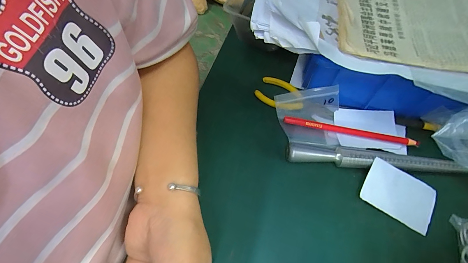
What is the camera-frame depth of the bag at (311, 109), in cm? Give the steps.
Edge pixels: (275, 108), (338, 108)
True span across the line of sight ≈ 8.0 cm
Apparent span = 338 − 275 = 63 px
Focal length ≈ 230 px
Distance from the camera = focal length × true span / apparent span = 230 × 8.0 / 63 = 29.2 cm
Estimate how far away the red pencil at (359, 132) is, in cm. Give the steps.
Edge pixels: (283, 119), (419, 144)
True span across the line of sight ≈ 17.4 cm
Apparent span = √((419 − 283)² + (144 − 119)²) = 138 px
Distance from the camera = focal length × true span / apparent span = 230 × 17.4 / 138 = 29.0 cm
